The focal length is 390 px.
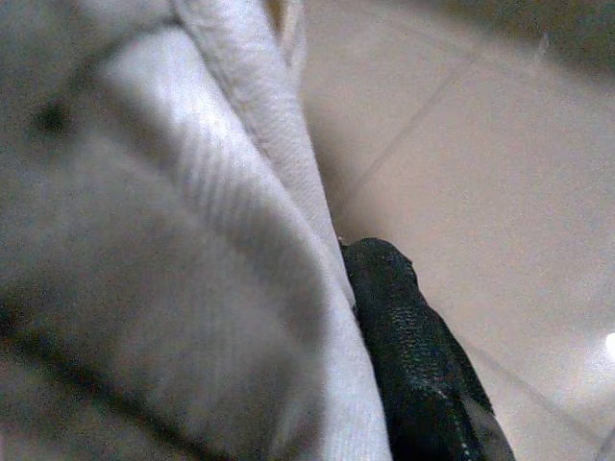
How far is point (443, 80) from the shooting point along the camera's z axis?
2.911ft

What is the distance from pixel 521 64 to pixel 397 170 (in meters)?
0.39

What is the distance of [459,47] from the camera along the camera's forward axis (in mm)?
913

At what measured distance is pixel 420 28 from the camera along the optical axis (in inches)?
37.58

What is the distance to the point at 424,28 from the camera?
0.95 m

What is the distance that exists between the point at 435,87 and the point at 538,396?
66.5 cm

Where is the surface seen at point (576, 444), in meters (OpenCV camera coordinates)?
(0.415, 0.327, 0.577)

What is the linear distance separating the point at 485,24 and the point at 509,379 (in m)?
0.82

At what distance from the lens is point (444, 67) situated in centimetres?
89.9

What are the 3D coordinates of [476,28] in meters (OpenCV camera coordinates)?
(0.423, -0.498, 0.925)

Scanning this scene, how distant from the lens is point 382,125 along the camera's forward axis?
0.87 meters

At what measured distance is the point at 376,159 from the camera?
0.85 m

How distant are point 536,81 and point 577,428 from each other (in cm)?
70.3

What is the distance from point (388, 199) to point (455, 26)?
0.50m

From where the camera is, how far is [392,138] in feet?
2.81

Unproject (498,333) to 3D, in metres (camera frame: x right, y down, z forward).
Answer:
(0.339, 0.182, 0.661)

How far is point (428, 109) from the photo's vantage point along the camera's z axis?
2.846ft
